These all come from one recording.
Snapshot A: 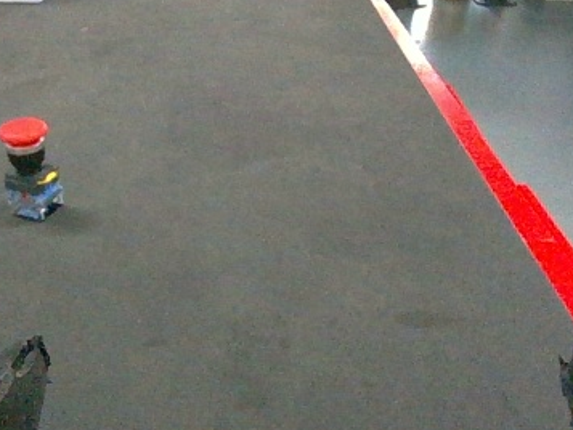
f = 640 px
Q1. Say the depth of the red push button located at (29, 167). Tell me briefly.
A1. It's about 50.3 centimeters away.

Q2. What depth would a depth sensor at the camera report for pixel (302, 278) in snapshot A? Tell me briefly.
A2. That's 47.7 centimeters.

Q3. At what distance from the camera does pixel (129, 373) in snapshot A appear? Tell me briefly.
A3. Maybe 38.5 centimeters.

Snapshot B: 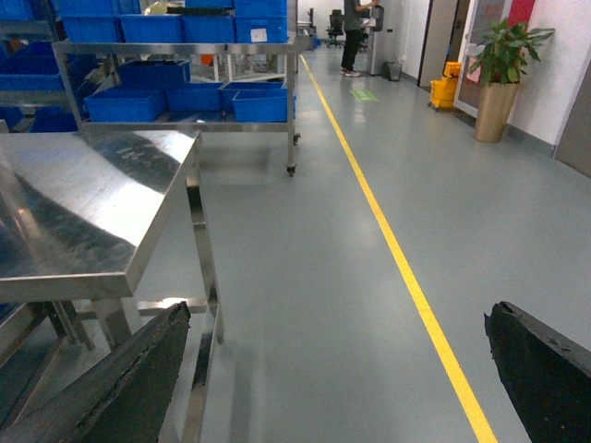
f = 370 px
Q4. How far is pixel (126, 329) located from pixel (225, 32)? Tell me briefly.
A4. Somewhere around 240.5 centimeters.

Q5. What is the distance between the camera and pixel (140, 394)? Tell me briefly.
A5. That's 7.5 centimeters.

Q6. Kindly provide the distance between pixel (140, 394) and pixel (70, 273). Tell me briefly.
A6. 45.5 centimeters or so.

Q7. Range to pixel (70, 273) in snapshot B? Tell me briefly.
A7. I'd say 45.3 centimeters.

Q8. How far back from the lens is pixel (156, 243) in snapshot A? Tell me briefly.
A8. It's about 50.6 centimeters away.

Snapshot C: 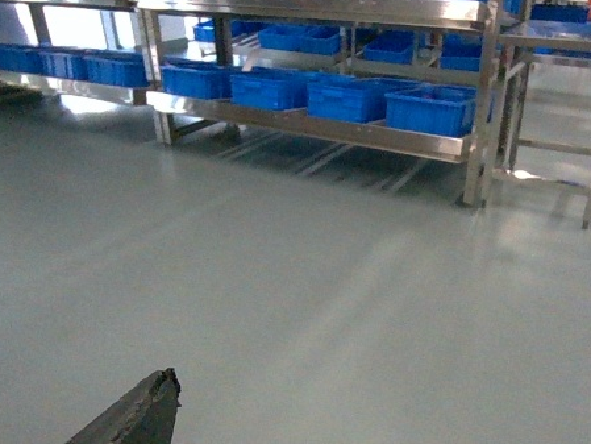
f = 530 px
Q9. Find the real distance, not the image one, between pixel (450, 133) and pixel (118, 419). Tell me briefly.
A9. My estimate is 236.8 centimeters.

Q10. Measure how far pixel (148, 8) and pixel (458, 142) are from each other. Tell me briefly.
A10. Somewhere around 178.8 centimeters.

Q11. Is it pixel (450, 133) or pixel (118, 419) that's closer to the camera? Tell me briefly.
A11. Should be pixel (118, 419).

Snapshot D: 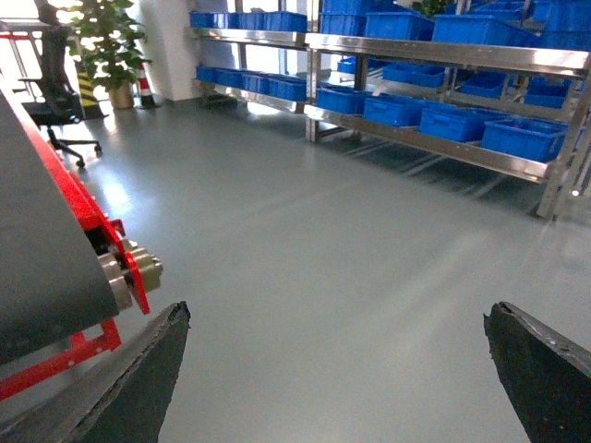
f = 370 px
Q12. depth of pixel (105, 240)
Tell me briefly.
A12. 58.3 centimeters or so.

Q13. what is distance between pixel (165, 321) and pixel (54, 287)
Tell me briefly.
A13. My estimate is 45.8 centimeters.

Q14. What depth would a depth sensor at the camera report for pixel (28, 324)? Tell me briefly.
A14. 42.9 centimeters.

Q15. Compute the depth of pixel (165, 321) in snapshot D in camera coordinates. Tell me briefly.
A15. 8.8 centimeters from the camera.

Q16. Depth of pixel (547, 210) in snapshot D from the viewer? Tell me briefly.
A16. Roughly 220.2 centimeters.

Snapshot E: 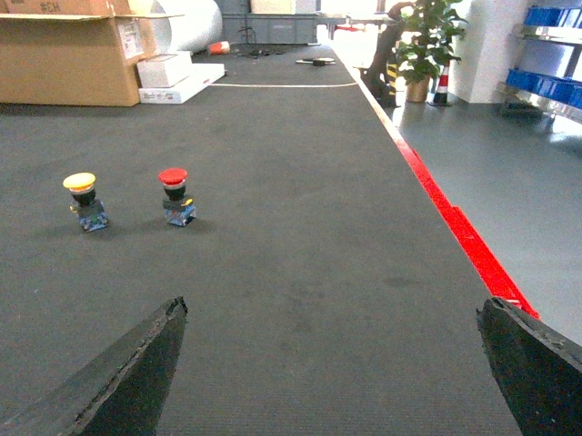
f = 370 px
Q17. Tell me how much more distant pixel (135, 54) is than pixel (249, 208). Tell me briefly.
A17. About 53.8 centimeters further away.

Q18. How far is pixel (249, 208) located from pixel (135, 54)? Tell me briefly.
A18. About 85.7 centimeters, straight-line.

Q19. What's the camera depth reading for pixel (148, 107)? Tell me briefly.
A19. Roughly 113.0 centimeters from the viewpoint.

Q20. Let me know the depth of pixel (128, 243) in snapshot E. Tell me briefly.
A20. 49.9 centimeters, roughly.

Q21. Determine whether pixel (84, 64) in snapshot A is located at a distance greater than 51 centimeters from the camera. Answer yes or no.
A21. Yes.

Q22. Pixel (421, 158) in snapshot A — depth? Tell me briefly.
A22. Pixel (421, 158) in snapshot A sits about 67.0 centimeters away.

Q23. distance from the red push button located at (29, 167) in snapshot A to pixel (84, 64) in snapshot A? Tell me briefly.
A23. roughly 42.0 centimeters

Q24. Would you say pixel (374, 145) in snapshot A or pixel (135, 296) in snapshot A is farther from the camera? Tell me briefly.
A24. Pixel (374, 145) in snapshot A, it's more distant.

